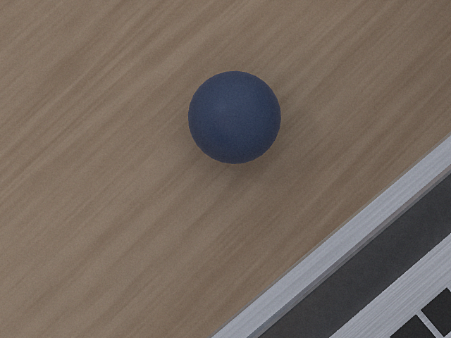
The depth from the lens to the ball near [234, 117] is 470 millimeters.
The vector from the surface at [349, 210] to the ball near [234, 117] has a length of 80 millimeters.
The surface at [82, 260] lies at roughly 501 millimeters from the camera.
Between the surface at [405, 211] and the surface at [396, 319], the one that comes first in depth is the surface at [405, 211].
